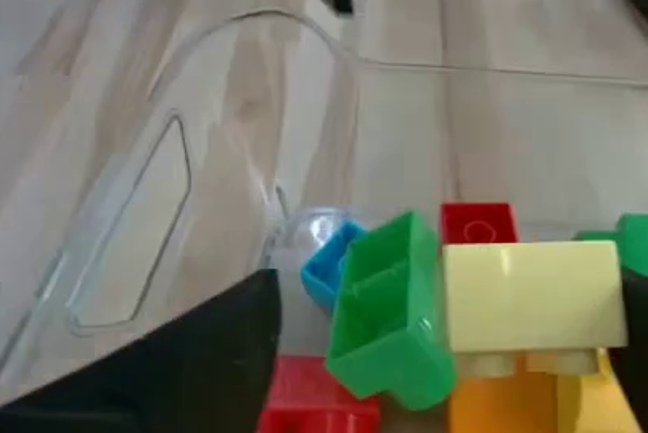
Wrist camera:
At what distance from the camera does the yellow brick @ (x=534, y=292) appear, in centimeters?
9.3cm or so.
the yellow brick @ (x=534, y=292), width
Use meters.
It measures about 0.019m.
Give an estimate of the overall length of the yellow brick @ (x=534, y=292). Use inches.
I'd guess 1.2in.
